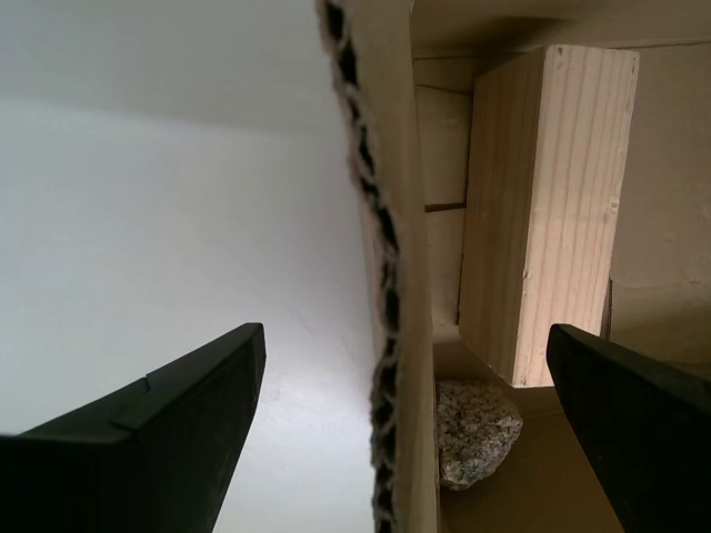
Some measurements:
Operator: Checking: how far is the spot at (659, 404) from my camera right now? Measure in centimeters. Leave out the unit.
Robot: 7
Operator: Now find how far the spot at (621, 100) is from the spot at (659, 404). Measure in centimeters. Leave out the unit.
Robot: 12
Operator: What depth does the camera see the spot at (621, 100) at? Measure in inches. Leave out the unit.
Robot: 6
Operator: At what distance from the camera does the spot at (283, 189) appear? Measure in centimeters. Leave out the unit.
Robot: 21
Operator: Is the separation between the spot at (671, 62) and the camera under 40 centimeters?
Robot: yes
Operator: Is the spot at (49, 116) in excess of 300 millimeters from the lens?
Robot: no
